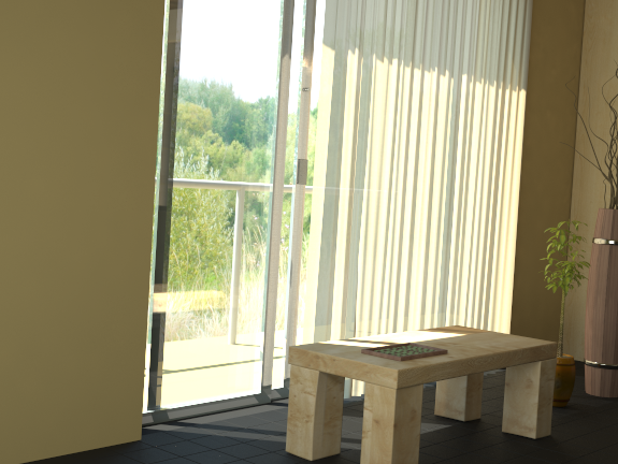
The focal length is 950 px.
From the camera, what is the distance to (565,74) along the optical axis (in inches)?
230

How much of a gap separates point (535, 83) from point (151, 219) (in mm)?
2891

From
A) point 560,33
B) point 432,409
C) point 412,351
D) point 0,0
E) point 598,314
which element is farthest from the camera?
point 560,33

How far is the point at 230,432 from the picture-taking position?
12.6 ft

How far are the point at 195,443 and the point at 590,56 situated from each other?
145 inches

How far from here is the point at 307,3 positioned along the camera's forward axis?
439 cm

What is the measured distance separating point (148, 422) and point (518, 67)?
292 centimetres

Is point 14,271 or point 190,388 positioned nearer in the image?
point 14,271

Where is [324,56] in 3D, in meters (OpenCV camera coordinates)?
(0.07, -0.77, 4.17)

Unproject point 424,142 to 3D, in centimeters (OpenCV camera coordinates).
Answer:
(57, -45, 474)

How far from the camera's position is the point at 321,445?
3.53m

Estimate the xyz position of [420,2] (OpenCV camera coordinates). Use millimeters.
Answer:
(548, -1125, 4643)

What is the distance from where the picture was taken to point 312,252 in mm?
4214

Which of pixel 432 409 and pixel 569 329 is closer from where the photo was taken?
pixel 432 409

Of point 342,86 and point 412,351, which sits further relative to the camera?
point 342,86

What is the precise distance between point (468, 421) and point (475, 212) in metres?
1.33

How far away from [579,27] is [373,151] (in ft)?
7.27

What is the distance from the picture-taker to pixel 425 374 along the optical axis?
3.35 metres

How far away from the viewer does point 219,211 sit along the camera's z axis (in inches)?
161

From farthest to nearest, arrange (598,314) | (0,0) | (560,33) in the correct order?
(560,33) > (598,314) > (0,0)

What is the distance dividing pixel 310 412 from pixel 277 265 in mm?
1002

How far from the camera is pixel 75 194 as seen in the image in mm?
3355

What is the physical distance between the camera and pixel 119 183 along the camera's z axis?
349cm
